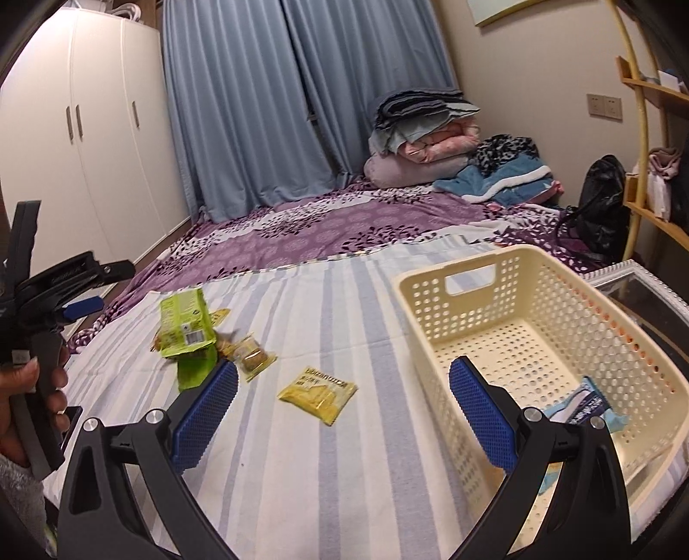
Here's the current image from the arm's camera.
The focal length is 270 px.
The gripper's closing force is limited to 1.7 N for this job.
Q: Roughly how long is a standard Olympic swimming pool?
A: 50 metres
Q: In terms of depth, which comes first from the camera: the striped sheet located at column 310, row 474 or the surface at column 491, row 166?
A: The nearer one is the striped sheet located at column 310, row 474.
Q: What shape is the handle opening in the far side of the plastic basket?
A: It is a rounded rectangle, like a wide slot.
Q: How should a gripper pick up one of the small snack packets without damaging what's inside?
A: Pinch it gently by an edge or corner so the contents aren't crushed.
Q: How far is the surface at column 194, row 221 from me, looking through this camera? Report lengths in centimeters.
A: Roughly 148.3 centimeters from the viewpoint.
Q: Do you think the surface at column 215, row 246 or the surface at column 264, row 410 is closer to the camera?
A: The surface at column 264, row 410 is closer.
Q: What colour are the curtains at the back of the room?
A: The curtains are greyish blue.
Q: So is the basket located at column 508, row 275 further from the camera than 66 centimeters, would you say? (Y/N)
A: N.
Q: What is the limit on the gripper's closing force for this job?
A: The closing force is limited to 1.7 N.
